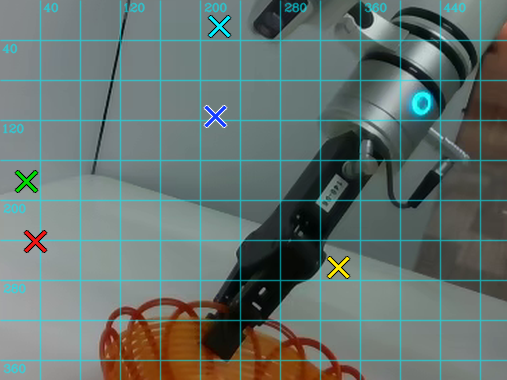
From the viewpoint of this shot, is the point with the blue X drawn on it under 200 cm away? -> Yes.
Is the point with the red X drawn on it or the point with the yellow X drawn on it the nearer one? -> The point with the red X drawn on it.
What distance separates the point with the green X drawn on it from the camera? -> 76.2 cm.
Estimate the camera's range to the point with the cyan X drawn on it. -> 83.6 cm.
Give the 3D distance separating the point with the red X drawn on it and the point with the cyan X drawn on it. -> 32.3 cm.
